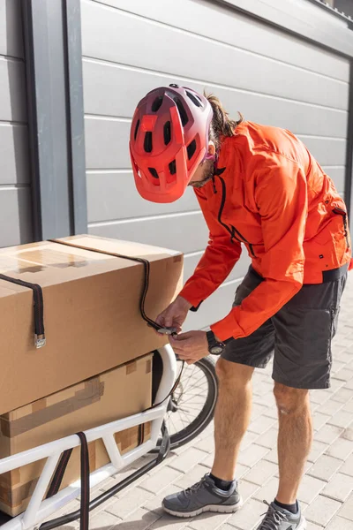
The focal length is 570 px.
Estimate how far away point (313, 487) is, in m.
2.941
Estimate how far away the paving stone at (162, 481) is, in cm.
299.4
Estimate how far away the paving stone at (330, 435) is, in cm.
349.8
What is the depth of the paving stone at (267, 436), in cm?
342.8
